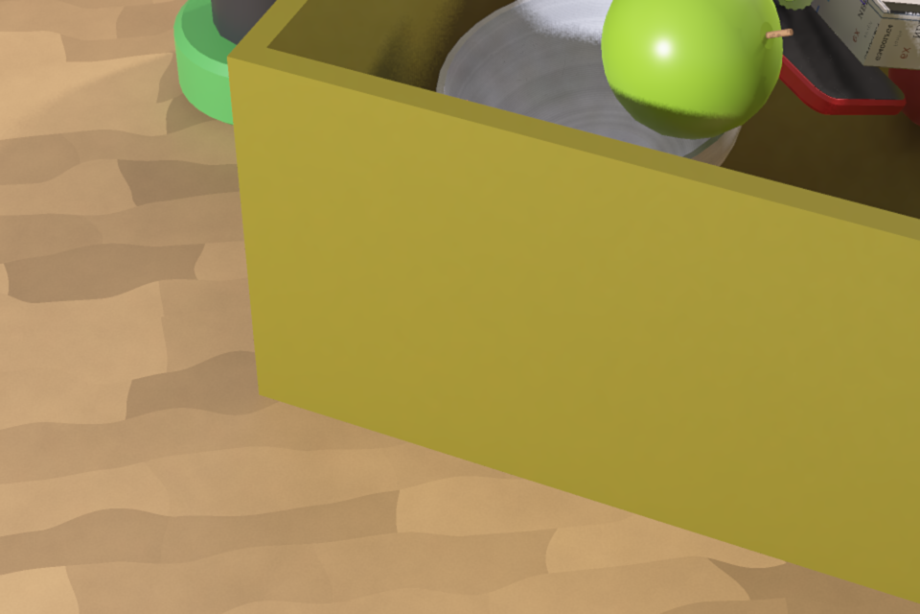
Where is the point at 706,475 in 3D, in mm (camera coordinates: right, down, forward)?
(93, 63, 864)

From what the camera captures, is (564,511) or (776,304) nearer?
(776,304)

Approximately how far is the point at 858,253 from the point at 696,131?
0.407 feet

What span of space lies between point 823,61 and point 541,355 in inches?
7.37

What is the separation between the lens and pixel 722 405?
83.8 centimetres

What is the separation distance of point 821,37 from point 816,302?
21.2cm

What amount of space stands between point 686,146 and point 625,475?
155 millimetres

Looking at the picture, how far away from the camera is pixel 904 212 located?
3.361 ft

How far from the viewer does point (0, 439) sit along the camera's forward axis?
0.928 meters

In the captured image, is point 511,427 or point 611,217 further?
point 511,427

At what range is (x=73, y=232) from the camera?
1.024 m

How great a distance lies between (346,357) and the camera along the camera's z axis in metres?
0.908

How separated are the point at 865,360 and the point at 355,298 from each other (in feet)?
0.666

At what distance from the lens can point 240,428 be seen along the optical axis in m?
0.932

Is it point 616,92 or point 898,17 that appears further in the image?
point 898,17

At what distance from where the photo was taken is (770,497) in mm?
857

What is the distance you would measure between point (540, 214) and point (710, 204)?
67 mm

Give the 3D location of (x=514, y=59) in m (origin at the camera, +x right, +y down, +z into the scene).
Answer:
(0.023, -0.105, 0.976)

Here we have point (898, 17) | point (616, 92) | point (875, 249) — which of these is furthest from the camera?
point (898, 17)

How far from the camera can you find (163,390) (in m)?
0.948

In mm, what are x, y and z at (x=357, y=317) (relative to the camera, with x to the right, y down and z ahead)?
(-40, 4, 891)

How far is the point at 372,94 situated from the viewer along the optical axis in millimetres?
815

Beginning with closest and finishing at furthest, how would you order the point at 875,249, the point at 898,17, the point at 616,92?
the point at 875,249 → the point at 616,92 → the point at 898,17
